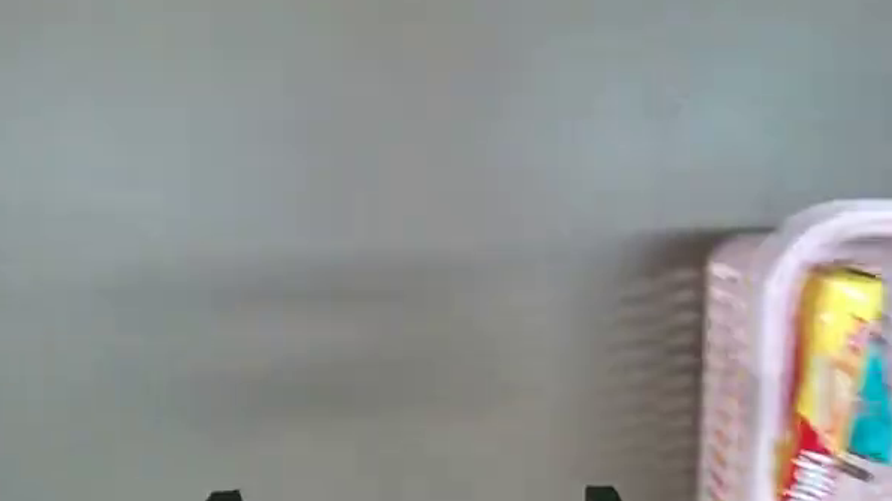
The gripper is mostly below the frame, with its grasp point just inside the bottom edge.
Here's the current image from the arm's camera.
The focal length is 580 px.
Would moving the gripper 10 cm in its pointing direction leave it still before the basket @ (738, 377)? yes
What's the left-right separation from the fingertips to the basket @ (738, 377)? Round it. right: 17 cm
